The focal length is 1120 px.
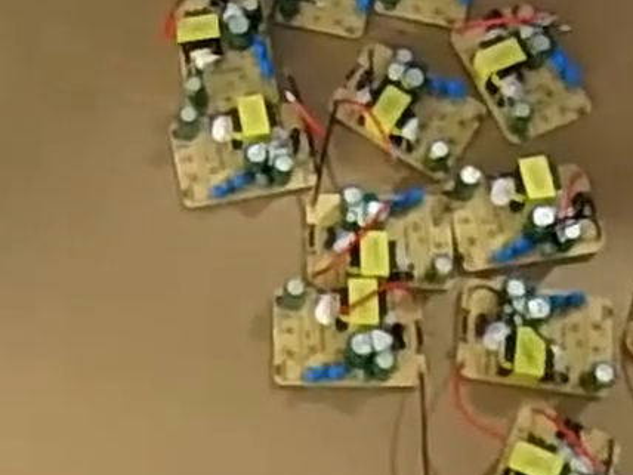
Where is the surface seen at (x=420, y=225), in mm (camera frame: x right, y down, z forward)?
(37, -4, 410)

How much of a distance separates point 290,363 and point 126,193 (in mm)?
124

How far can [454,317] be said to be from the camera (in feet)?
1.32

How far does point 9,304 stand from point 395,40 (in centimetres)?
18.4

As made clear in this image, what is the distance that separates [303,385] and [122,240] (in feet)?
0.40

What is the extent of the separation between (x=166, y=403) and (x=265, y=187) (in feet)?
0.38

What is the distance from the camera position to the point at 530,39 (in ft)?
1.39

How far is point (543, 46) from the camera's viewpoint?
0.42 m

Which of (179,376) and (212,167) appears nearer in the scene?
(212,167)

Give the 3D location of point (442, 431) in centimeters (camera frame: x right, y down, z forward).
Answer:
(4.3, 6.6, 39.5)

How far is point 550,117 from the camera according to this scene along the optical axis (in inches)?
16.84

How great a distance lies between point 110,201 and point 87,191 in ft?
0.04

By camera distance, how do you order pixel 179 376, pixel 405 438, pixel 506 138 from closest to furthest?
pixel 405 438
pixel 506 138
pixel 179 376

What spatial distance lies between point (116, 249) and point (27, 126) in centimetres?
6.4

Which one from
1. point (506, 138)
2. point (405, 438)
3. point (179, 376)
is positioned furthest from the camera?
point (179, 376)

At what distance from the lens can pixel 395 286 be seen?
39.9 cm

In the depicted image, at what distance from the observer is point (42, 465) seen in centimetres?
43.5

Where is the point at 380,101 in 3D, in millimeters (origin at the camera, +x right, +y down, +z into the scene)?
(23, -50, 412)

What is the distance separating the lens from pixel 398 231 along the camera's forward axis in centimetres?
40.8

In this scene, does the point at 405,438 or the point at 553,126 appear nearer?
the point at 405,438

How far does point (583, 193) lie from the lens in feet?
1.36

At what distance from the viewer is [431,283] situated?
405mm
